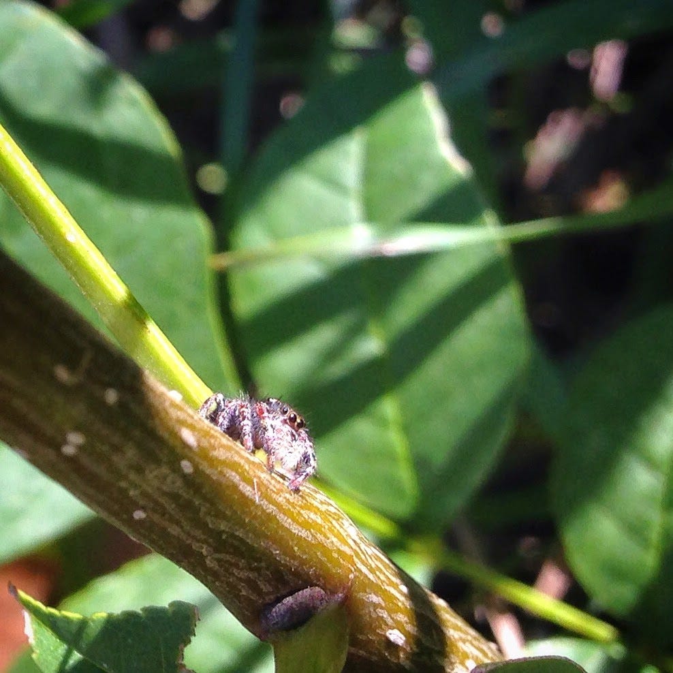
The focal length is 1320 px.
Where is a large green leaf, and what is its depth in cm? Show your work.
Pixel: (382, 315)
Edges: (334, 83), (430, 519)
Apparent size = sqrt((430 - 334)^2 + (519 - 83)^2) = 446 px
Physical size: about 4.0 cm
Distance from the camera = focal length * physical size / apparent size = 1320 * 4.0 / 446 = 11.8 cm
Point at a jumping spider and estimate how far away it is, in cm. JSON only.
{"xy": [265, 432], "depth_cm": 8.1}
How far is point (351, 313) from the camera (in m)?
0.117
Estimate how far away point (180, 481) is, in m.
0.069
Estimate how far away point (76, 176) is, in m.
0.115
